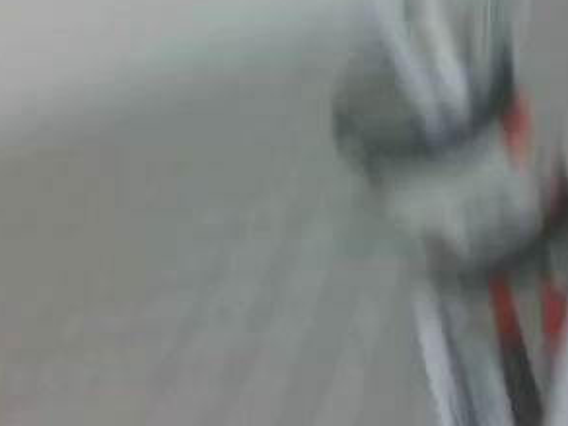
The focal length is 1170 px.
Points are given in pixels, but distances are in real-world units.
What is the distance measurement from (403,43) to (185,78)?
0.401 metres

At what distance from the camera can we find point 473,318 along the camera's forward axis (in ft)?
1.729

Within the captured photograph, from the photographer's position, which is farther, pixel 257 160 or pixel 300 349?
pixel 257 160

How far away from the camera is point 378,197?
641mm

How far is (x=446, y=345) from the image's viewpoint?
0.525 meters

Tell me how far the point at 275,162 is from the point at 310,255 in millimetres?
114

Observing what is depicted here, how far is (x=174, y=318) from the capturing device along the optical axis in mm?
660

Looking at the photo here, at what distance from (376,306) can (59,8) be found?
1.631 feet

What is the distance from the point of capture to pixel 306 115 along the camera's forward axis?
2.479 feet

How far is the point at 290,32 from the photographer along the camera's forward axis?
862mm

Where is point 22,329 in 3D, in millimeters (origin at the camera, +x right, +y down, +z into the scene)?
(-163, 73, 742)

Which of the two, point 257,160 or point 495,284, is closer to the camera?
point 495,284

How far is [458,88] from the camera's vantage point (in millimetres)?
504

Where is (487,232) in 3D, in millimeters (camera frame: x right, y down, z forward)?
(92, 9, 531)

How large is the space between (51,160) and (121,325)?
0.275 metres

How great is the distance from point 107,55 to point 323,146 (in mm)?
329

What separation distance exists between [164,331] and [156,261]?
0.074 meters

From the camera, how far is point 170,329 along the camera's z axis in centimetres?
65.3

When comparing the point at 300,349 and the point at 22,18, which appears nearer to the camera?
the point at 300,349

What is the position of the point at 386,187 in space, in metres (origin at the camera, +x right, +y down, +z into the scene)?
(0.047, -0.012, 0.537)

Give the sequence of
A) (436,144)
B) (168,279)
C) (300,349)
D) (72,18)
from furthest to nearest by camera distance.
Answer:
1. (72,18)
2. (168,279)
3. (300,349)
4. (436,144)

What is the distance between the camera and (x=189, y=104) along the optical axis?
864 millimetres

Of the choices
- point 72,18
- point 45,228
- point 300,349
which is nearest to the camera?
point 300,349
